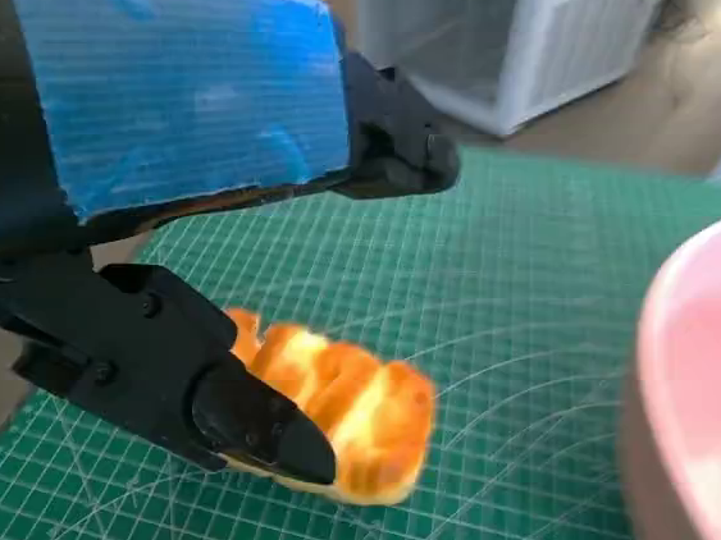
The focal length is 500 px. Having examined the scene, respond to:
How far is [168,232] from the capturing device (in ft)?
1.038

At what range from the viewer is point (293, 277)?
0.956 feet

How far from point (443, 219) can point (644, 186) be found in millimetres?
149

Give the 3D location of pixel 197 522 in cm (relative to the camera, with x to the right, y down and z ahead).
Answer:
(-6.6, 10.3, 20.3)

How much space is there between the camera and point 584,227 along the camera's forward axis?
1.056 ft

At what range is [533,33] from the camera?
1280 millimetres

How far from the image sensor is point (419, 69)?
165.6cm

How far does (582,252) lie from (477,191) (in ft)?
0.266

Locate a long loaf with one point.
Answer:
[341,401]

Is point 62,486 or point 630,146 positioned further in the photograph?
point 630,146

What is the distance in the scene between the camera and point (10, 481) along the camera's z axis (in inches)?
8.41

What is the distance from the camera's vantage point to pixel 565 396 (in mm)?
241

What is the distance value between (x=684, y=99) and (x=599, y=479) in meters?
1.742

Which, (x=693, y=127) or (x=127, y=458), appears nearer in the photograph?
(x=127, y=458)

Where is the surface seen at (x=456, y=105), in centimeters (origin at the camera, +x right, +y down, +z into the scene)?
(30.3, -52.0, 158.0)

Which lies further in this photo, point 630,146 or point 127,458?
point 630,146

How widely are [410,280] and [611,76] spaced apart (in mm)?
1668

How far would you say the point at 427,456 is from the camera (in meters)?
0.221
